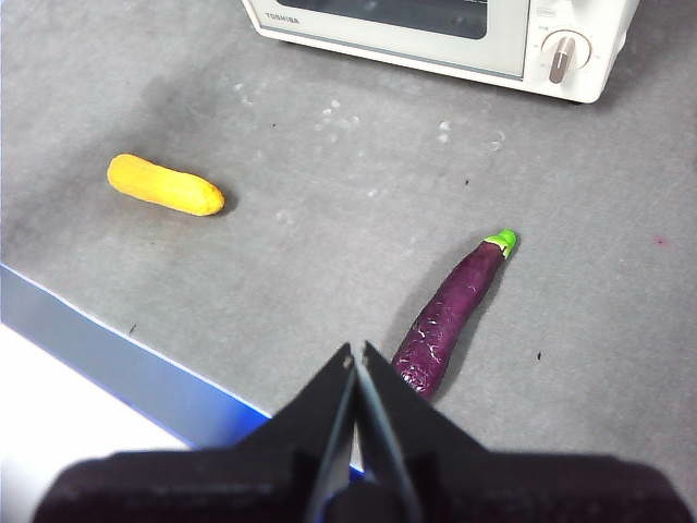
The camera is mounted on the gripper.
[request] Am I right that the yellow corn cob is wider than 0.7 inches? True or false?
[reply] true
[request] How far into the scene is the cream Toshiba oven, counting from the camera in inches? Leave out the unit.
[reply] 15.1
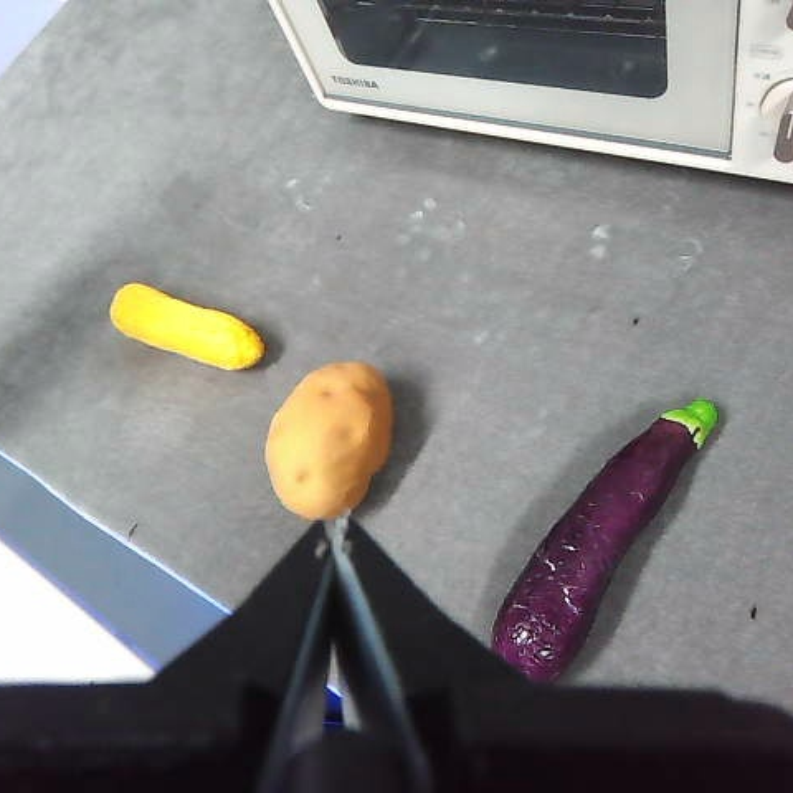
[request] Am I right that the tan potato is wider than 5 inches? True or false?
[reply] false
[request] How far into the scene is the cream Toshiba oven, counting from the camera in inches? Leave out the unit.
[reply] 14.3
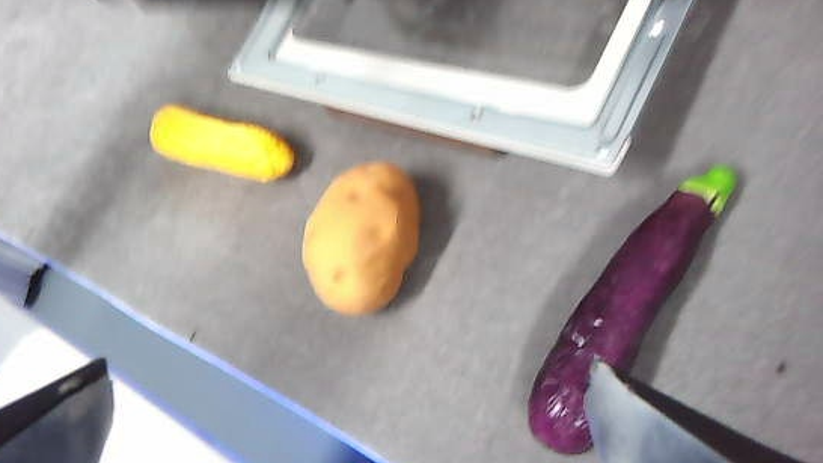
[request] How far into the scene is the yellow corn cob, counting from the camera in inches? Leave out the unit.
[reply] 19.6
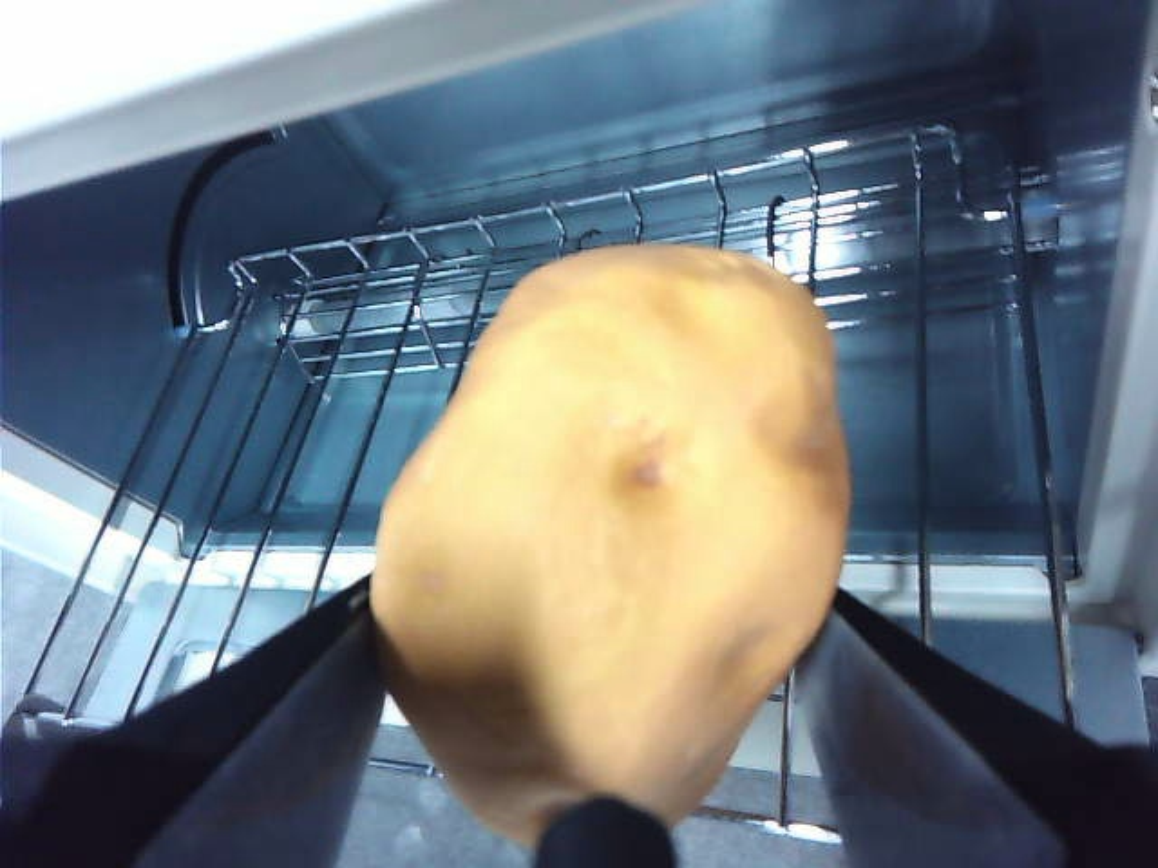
[request] How far into the scene is the tan potato, counting from the camera in inches? Leave out the unit.
[reply] 3.5
